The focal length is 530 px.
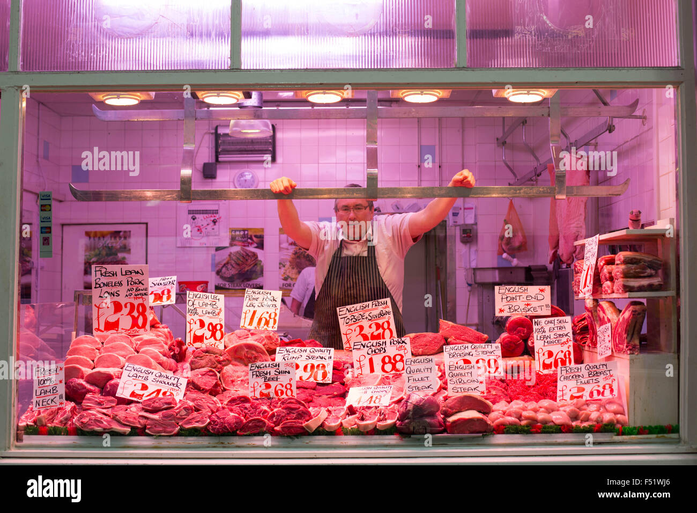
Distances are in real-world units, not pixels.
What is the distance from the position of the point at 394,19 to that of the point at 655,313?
7.18 feet

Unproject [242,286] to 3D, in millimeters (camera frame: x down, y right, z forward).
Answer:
(212, -744, 3727)

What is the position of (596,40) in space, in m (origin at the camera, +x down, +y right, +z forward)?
(-1.18, 1.35, 2.91)

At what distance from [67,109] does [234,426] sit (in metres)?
2.09

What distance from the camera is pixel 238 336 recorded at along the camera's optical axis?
354 centimetres

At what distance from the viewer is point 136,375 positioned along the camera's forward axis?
9.78ft

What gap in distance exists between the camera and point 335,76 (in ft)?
9.41

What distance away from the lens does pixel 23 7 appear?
2.87 meters

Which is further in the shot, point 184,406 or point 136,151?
point 136,151

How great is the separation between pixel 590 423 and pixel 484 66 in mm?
1983

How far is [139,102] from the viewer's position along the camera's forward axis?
10.3ft

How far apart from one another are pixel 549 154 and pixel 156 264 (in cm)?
257

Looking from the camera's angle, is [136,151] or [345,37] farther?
[136,151]

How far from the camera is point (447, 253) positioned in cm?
371

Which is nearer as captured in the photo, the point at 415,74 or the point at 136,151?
the point at 415,74

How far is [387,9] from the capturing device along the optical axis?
2930 mm

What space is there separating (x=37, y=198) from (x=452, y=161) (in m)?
2.59

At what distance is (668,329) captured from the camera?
2.89m

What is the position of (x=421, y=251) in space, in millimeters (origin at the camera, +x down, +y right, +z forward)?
(-35, 506, 3715)

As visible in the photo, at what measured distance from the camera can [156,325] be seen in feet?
12.2

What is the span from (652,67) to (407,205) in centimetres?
163
